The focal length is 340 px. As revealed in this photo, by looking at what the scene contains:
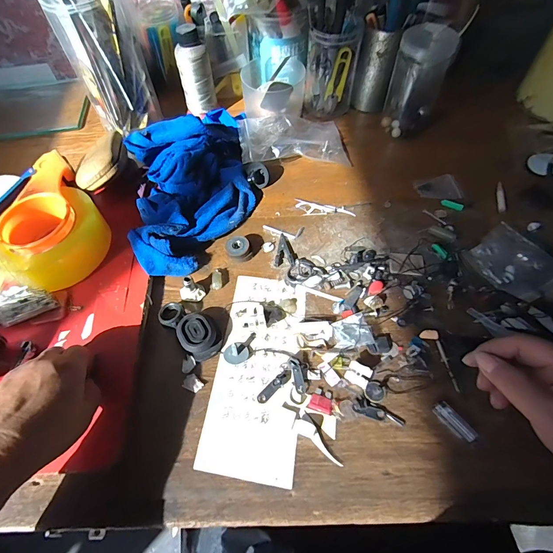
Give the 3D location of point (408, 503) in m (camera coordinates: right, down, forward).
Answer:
(0.097, 0.170, 0.262)

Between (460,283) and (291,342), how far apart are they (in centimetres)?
19.0

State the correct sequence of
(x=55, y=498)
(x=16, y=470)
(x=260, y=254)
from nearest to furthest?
1. (x=16, y=470)
2. (x=55, y=498)
3. (x=260, y=254)

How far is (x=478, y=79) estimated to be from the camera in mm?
600

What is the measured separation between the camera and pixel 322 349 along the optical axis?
13.01 inches

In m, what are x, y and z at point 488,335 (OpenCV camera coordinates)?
(0.200, 0.057, 0.340)

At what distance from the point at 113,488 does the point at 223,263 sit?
240 millimetres

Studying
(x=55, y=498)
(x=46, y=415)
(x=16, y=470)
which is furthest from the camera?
(x=55, y=498)

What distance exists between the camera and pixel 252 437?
28.9 cm

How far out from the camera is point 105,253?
15.02 inches

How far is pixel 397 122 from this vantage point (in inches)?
19.91

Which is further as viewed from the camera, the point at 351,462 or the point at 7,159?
the point at 7,159

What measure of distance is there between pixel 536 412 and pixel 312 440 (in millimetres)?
157

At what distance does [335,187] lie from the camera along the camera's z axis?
460 millimetres

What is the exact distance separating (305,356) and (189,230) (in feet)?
0.646

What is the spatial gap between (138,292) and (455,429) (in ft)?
1.061

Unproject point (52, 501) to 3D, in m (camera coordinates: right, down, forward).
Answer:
(-0.184, 0.184, 0.261)

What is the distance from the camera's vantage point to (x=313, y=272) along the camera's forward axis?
0.381 meters

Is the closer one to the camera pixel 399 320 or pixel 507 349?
pixel 507 349

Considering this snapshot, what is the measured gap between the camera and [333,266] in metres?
0.389

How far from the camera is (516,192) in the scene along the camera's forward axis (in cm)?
43.9

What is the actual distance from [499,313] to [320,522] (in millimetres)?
255

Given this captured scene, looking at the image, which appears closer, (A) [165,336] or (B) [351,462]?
(B) [351,462]
